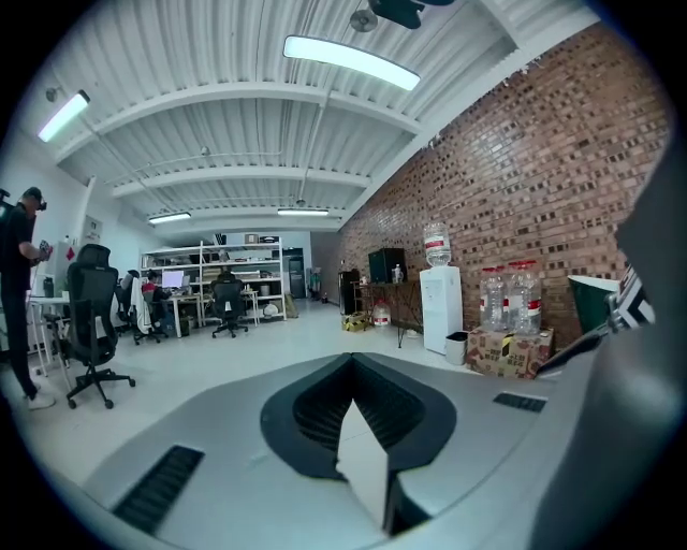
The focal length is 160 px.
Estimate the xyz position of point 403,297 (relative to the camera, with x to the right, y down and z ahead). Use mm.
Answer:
(862, 407, 2439)

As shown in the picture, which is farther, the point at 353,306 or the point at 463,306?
the point at 353,306

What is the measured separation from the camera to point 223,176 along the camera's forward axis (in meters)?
2.199

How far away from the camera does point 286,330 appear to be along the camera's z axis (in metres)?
2.860

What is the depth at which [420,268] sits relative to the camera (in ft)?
6.914

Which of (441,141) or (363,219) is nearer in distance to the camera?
(441,141)

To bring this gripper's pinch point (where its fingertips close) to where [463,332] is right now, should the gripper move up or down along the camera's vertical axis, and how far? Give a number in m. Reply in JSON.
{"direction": "down", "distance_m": 0.539}

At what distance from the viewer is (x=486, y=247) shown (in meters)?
1.250

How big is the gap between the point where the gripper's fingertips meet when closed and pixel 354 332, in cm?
259.0

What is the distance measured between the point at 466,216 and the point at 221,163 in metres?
3.696

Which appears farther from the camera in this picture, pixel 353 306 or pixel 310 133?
pixel 353 306

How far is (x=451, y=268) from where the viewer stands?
4.693 ft

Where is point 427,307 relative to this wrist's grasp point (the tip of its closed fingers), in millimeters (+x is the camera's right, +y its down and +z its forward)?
(816, 327, 1446)

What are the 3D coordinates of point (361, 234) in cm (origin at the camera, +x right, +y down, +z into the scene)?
(31.5, -83.5, 369.4)

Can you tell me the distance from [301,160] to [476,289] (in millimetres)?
3194

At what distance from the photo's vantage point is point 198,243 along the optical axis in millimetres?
4356

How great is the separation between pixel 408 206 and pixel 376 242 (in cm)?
103.5

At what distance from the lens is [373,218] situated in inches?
125.23

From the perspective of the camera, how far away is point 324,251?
688.7 centimetres

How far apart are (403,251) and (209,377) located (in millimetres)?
2789

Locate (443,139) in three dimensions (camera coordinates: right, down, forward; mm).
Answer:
(1146, -1571, 1450)

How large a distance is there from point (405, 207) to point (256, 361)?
9.221 ft

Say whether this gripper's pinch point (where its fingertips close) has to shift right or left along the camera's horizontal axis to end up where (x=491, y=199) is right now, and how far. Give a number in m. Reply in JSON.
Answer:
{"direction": "right", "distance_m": 1.316}

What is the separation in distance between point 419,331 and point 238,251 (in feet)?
15.356

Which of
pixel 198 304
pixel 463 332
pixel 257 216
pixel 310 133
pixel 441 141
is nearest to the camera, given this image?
pixel 463 332

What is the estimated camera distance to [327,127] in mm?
1855

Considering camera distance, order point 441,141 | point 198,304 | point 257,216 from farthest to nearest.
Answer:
point 257,216
point 198,304
point 441,141
